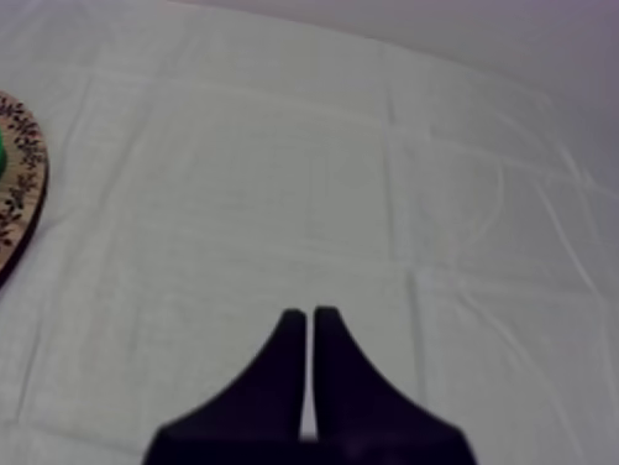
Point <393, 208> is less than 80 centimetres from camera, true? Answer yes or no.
Yes.

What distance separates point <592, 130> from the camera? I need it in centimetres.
~58.9 centimetres.

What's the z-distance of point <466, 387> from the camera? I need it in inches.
~11.6 inches.

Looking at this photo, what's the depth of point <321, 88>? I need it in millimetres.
~496 millimetres.

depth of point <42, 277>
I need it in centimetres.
~28.5 centimetres.

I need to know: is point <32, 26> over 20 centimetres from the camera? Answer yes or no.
Yes.

